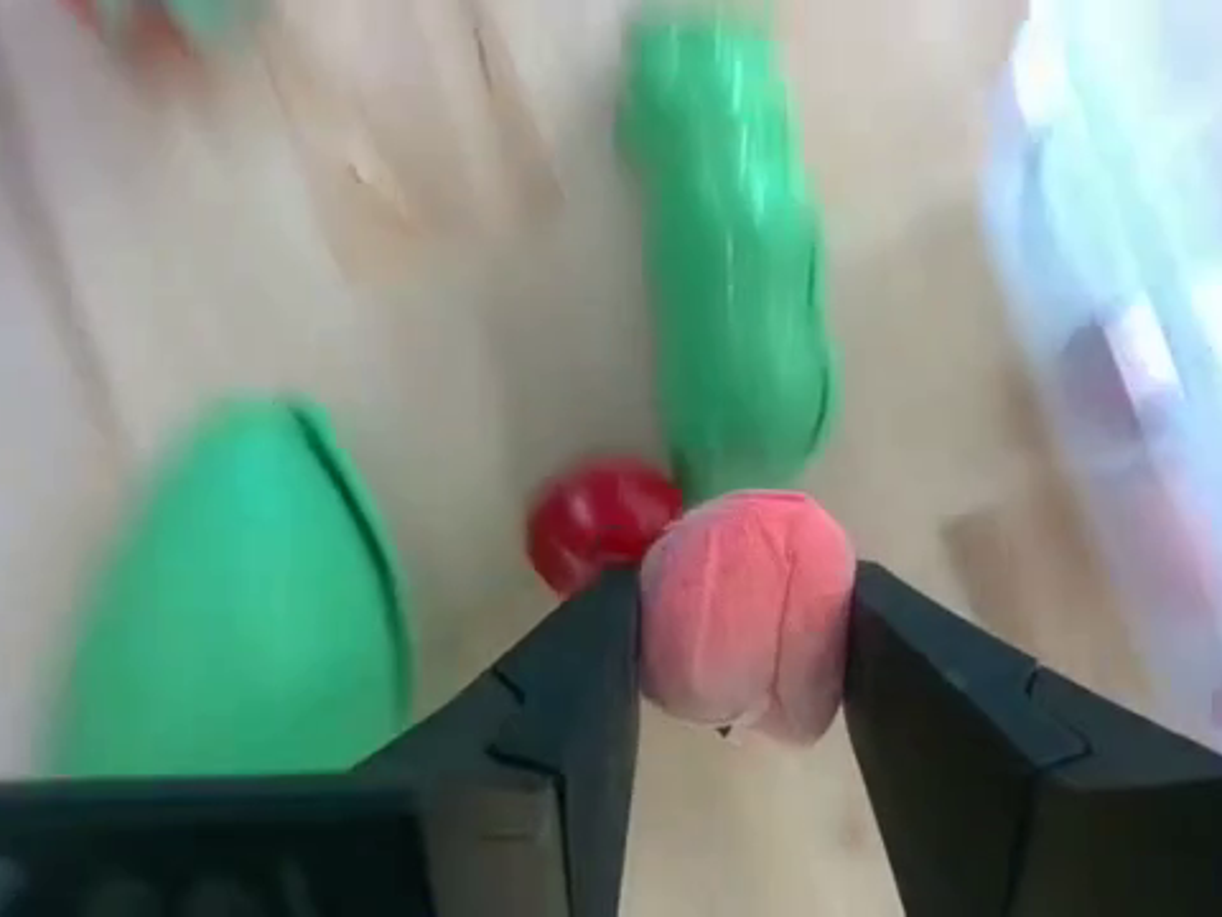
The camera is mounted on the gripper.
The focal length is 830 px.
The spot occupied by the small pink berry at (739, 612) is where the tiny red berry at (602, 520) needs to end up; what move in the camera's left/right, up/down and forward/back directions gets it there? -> Right by 1.9 centimetres; down by 0.7 centimetres; back by 4.1 centimetres
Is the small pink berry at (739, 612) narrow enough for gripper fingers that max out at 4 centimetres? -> Yes
